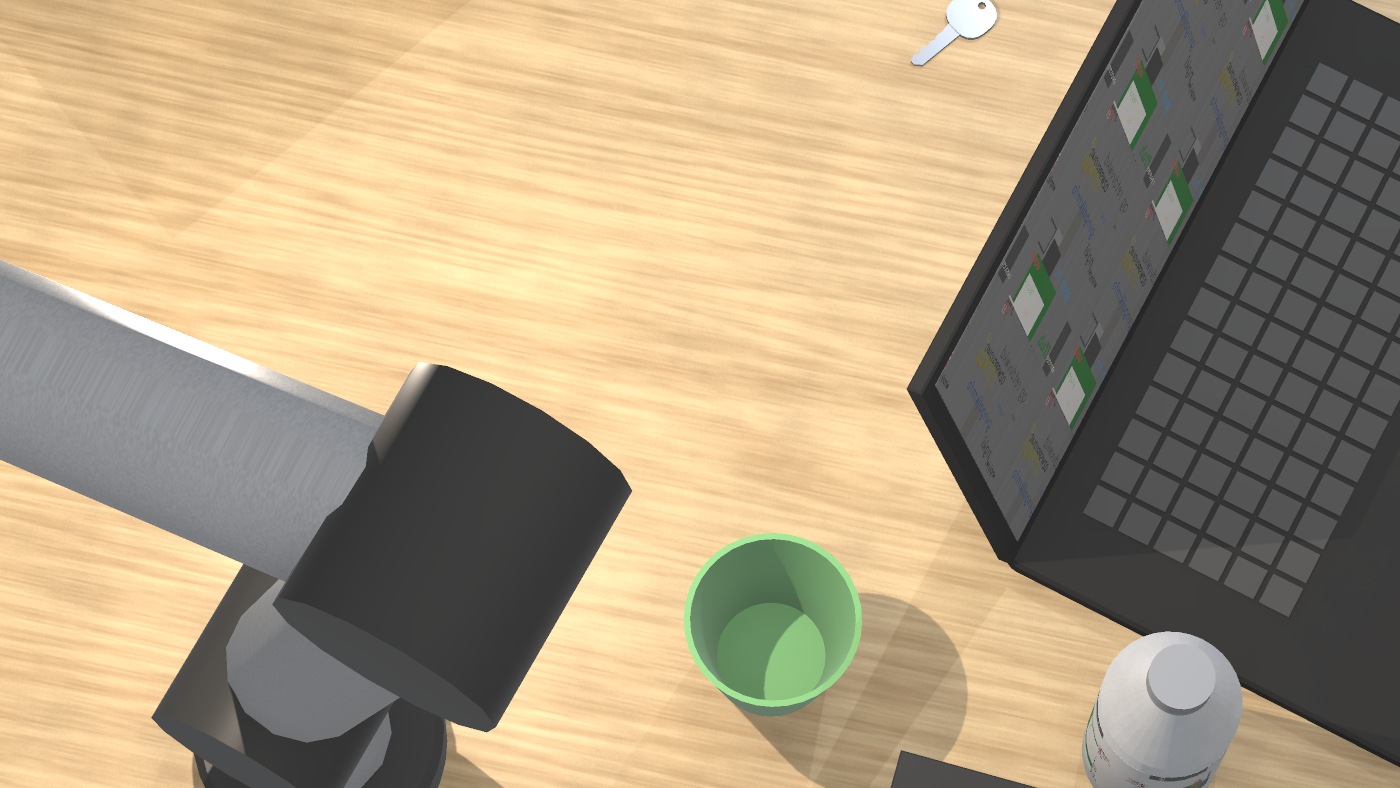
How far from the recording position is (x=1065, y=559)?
2252mm

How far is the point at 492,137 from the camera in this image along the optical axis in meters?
2.327

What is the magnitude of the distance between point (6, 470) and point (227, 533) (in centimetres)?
63.9

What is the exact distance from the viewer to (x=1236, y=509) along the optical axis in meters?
2.259

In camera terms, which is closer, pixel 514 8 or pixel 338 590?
pixel 338 590

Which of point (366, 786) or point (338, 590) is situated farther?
point (366, 786)

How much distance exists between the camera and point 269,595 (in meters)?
1.935

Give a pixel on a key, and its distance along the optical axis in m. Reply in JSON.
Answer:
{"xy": [960, 25], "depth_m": 2.339}

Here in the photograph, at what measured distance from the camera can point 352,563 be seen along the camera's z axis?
5.297 ft

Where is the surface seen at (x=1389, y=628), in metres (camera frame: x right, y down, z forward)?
(0.332, 0.113, 2.242)

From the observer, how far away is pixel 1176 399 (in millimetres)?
2273

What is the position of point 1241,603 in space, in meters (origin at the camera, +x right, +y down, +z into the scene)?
(0.261, 0.101, 2.246)

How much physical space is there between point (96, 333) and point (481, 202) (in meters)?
0.636

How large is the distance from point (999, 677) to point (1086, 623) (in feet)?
0.165

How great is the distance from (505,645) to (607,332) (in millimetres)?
686

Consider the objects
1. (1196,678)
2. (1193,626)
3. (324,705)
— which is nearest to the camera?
(324,705)

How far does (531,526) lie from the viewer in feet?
5.319

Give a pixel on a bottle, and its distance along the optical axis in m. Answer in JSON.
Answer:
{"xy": [1162, 715], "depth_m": 2.096}

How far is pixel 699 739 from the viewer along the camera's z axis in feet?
7.350
